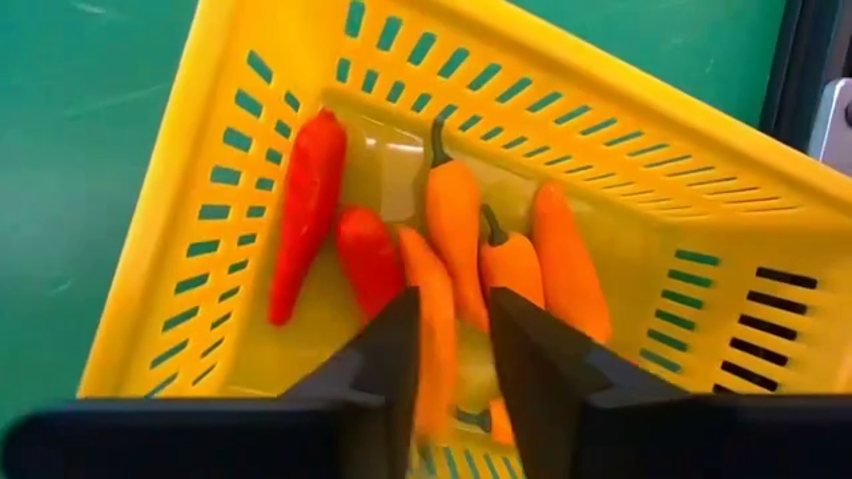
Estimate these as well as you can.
Q: please estimate depth for the blurred orange stick at pixel (434, 333)
Roughly is fine.
A: 11 cm
Q: How far across, left or right, is the yellow basket at pixel (378, 117) from the jaws? Roughly is fine.
A: 2 cm left
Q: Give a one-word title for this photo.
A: Peppers
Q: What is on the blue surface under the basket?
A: The surface under the basket is green, not blue, and the basket with its contents is sitting on it.
Q: Checking: how far is the yellow basket at pixel (378, 117) from my camera right now? Roughly is fine.
A: 12 cm
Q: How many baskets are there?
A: There is one basket.
